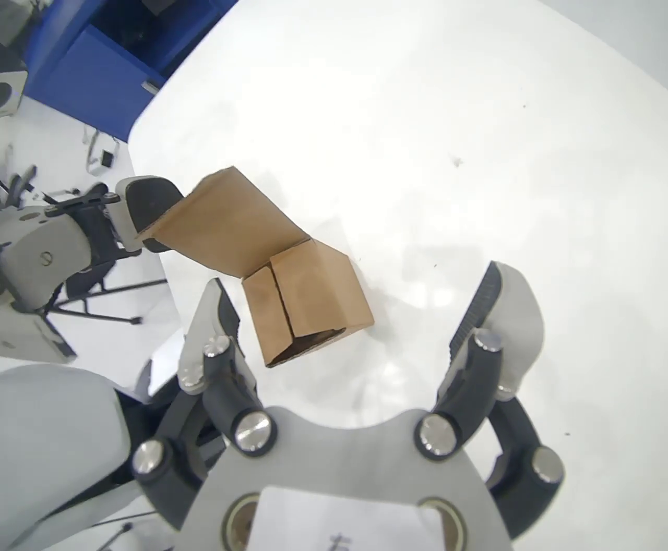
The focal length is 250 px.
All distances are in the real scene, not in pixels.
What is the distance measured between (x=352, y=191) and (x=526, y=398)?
0.253 m

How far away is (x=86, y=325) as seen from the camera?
170.4 centimetres

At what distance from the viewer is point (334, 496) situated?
1.83 inches

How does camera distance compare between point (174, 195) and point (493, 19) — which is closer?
point (174, 195)

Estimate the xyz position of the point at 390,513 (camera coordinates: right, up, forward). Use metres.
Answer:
(0.009, -0.047, 0.044)

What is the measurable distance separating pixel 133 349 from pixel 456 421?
6.530 feet

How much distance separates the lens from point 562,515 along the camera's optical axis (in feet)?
0.573

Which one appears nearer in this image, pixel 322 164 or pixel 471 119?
pixel 471 119

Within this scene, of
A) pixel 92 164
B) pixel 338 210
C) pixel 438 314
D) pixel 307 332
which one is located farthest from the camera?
pixel 92 164

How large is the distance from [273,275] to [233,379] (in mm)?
138

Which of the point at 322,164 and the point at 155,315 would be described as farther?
the point at 155,315

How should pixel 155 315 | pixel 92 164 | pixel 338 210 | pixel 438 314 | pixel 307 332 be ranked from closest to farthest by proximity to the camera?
pixel 307 332
pixel 438 314
pixel 338 210
pixel 155 315
pixel 92 164

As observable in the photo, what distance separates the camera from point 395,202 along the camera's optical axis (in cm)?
26.3

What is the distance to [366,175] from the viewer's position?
281 mm

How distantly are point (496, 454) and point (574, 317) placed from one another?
131mm

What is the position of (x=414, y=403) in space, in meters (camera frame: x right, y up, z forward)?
(0.070, -0.132, 0.231)

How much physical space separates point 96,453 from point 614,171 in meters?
0.665

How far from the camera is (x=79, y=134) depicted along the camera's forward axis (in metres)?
2.096

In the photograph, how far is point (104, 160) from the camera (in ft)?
5.926

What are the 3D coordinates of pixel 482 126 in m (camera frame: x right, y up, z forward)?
(0.140, 0.133, 0.239)

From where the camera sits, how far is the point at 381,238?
0.264 meters

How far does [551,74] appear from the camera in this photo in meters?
0.220

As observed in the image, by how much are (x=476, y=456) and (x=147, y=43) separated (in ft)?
4.331
